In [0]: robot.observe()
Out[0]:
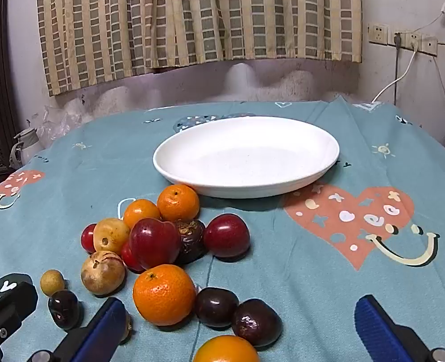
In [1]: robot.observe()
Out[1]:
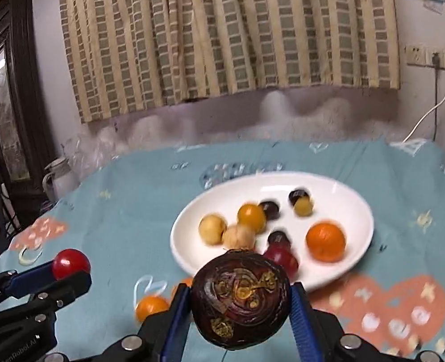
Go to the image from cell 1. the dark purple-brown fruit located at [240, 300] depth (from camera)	4.1in
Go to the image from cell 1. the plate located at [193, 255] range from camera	13.0in
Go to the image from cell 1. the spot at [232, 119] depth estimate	46.0in
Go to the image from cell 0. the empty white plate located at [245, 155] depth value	16.5in
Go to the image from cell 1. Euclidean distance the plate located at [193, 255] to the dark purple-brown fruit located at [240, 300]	9.3in
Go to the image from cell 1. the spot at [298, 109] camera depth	41.9in
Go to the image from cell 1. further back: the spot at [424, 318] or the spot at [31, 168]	the spot at [31, 168]
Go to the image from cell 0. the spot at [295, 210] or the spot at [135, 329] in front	the spot at [135, 329]
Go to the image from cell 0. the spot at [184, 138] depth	17.8in
